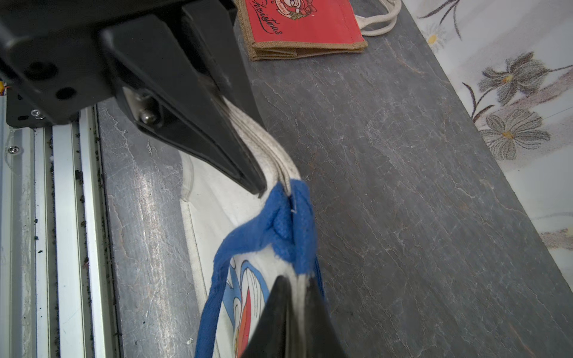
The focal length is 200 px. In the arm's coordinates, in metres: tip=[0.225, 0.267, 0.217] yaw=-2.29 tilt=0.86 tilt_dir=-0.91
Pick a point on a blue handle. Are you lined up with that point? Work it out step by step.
Blue handle: pixel (288, 223)
Spot straight below the gripper: (292, 289)
Offset right in the image ≈ -0.005 m
Offset up in the image ≈ 0.026 m
Image right, in the arm's axes = (cos(yaw), sin(yaw)) = (cos(-2.29), sin(-2.29)) = (-0.659, -0.752)
Image up, in the arm's axes = (-sin(yaw), cos(yaw)) = (0.752, -0.659)
Move = offset right × image right + offset up × image up = -0.005 × (-0.659, -0.752) + 0.026 × (0.752, -0.659) = (0.023, -0.013) m
Goal = tip + move = (0.225, 0.267) + (0.023, -0.013) = (0.248, 0.254) m
Distance to move = √(0.023² + (-0.013)²) = 0.026 m
Lined up (within 0.02 m)? 0.026 ≥ 0.02, so no
